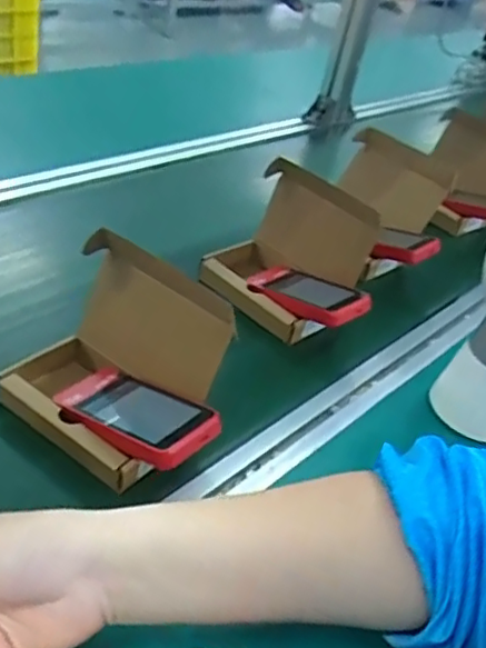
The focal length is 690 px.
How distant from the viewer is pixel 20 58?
2516mm

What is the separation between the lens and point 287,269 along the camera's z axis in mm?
730

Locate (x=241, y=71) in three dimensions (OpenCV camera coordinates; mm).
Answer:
(-3, -609, 1689)

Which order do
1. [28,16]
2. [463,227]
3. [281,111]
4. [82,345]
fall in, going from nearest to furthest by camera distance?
[82,345] → [463,227] → [281,111] → [28,16]

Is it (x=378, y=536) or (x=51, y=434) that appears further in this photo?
(x=51, y=434)

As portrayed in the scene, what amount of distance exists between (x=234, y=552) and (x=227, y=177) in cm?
66.9

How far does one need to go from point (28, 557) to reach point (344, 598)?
0.164 metres

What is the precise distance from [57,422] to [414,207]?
0.587 m

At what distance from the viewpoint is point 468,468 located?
370 millimetres

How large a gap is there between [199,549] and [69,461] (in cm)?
18.5

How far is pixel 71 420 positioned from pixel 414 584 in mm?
266

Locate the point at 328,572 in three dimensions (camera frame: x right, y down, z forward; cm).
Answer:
(4.5, 13.1, 35.7)

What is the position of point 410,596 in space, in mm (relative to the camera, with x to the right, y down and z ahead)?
(89, 145, 360)

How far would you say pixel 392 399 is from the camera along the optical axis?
603 millimetres

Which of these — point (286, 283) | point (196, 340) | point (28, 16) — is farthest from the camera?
point (28, 16)

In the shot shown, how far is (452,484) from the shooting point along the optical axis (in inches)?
14.22

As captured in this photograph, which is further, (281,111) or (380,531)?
(281,111)

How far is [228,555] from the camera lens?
35.2cm

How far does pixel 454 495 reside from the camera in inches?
13.96

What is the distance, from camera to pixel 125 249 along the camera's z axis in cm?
54.2

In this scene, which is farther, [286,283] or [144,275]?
[286,283]

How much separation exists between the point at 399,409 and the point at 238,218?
1.450 ft

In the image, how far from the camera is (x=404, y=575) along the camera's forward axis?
357 millimetres
